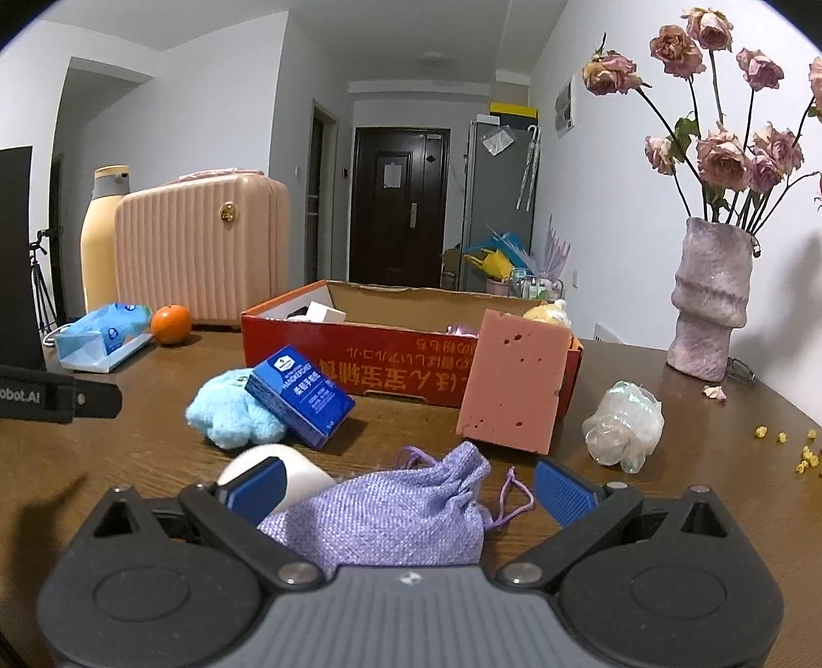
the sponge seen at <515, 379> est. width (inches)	2.7
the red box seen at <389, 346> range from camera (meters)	0.339
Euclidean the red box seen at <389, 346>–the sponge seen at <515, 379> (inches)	4.6
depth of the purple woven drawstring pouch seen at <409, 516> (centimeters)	14.7
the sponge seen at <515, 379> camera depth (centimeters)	27.9
